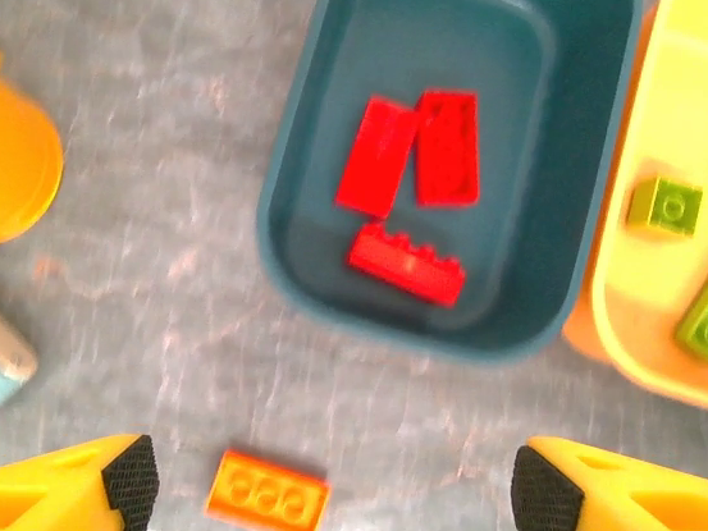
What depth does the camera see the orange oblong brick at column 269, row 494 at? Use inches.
11.0 in

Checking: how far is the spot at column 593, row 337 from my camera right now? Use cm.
26.4 cm

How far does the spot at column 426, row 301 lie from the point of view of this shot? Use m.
0.306 m

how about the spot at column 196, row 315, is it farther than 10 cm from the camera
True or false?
True

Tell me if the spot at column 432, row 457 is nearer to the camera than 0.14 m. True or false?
False

